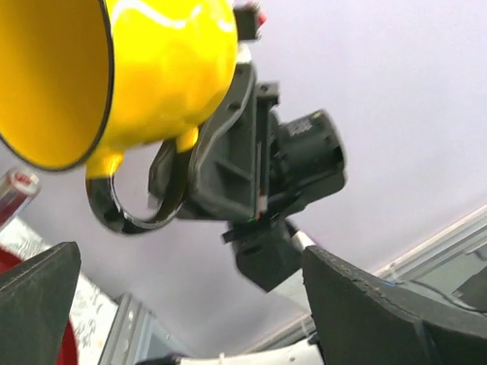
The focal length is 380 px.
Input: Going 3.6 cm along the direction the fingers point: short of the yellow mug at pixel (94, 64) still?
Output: yes
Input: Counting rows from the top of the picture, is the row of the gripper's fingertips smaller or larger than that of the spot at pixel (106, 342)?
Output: smaller
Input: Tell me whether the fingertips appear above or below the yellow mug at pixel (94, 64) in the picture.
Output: below
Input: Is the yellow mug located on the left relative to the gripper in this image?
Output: yes
